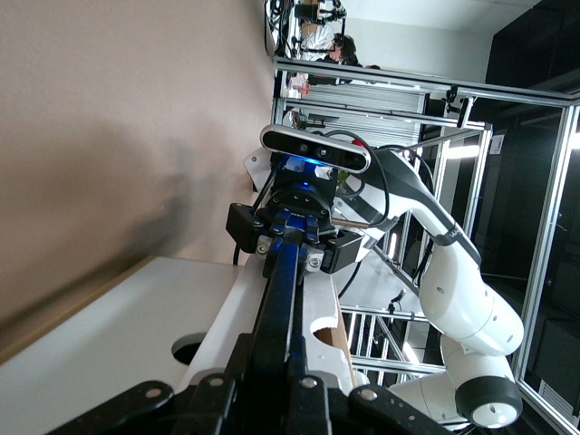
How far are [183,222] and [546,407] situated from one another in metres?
1.493

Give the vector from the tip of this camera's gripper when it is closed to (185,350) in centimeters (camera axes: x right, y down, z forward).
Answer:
(-6.1, 2.3, 6.7)

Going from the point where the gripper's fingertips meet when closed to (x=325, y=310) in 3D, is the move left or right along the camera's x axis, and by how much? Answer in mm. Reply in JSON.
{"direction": "right", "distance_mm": 31}

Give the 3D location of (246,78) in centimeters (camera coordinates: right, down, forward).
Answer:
(-11.4, -35.6, 87.0)

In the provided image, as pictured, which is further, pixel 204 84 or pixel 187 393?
pixel 204 84

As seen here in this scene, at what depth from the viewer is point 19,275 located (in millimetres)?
207

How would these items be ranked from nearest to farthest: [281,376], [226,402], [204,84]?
1. [226,402]
2. [281,376]
3. [204,84]

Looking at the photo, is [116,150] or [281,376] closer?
[281,376]

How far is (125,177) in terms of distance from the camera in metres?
0.321

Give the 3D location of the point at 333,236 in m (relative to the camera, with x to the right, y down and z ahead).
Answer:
(0.035, 0.013, 0.302)

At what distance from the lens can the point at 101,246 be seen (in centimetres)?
29.2

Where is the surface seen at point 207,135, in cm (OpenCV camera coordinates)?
(-14.0, -14.1, 57.4)

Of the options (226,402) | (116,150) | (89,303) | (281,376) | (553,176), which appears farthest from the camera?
(553,176)

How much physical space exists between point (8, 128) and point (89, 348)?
0.132m

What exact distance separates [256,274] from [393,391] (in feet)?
2.269

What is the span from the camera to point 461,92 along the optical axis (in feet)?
4.317

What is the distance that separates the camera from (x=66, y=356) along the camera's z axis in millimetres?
199

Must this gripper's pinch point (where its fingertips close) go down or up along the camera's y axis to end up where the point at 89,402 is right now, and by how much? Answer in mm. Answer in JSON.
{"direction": "down", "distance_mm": 25}

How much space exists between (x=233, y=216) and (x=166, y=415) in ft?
0.707

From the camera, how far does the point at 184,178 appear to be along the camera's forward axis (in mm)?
484

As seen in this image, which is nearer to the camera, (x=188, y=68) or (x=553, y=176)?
(x=188, y=68)

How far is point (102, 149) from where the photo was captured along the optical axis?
0.279m

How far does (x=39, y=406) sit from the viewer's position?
16.3 centimetres

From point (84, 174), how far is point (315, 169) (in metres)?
0.202

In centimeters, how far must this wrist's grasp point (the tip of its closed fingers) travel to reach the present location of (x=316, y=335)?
6.6

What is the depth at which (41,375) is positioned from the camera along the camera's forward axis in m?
0.182

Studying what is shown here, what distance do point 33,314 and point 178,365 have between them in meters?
0.104
